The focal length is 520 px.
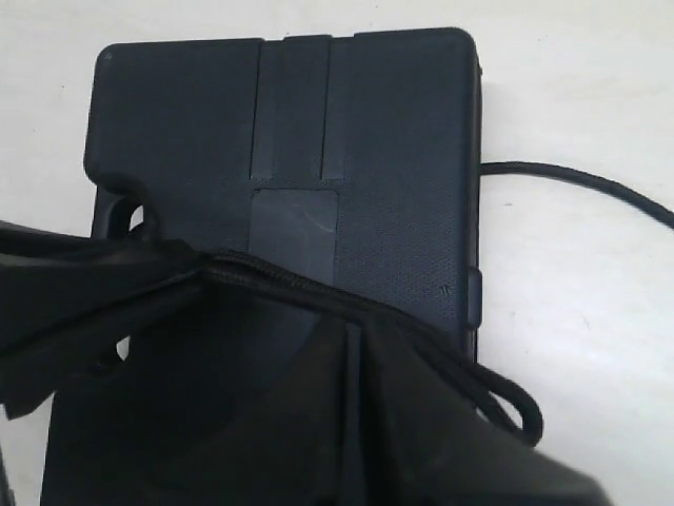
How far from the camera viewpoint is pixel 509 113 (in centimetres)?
31.0

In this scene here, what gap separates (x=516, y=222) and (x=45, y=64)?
1.153 feet

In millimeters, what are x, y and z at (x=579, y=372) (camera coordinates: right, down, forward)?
(129, 74, 276)

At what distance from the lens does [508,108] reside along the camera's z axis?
0.310 m

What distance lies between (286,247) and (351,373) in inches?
2.67

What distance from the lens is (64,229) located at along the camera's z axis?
1.173ft

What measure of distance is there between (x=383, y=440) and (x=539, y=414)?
0.220 m

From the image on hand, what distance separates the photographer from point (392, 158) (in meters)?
0.254

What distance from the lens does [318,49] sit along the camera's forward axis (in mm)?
272

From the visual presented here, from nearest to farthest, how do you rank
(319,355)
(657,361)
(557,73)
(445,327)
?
1. (319,355)
2. (445,327)
3. (657,361)
4. (557,73)

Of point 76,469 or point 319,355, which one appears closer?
point 319,355

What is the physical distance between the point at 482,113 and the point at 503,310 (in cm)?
11.7

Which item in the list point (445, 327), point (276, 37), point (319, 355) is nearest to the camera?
point (319, 355)

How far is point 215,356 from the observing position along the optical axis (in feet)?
0.830

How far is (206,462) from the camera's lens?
0.060 m

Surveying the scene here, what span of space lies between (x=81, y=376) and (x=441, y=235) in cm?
19.4

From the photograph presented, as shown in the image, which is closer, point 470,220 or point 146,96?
point 470,220

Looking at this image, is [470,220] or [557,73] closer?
[470,220]

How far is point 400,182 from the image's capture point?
0.823ft

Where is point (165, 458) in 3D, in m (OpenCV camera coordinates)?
(-0.081, 0.108, 0.250)

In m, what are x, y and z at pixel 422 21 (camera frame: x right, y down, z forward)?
(0.055, -0.134, 0.333)

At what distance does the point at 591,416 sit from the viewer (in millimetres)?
272

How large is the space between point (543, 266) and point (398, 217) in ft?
0.323
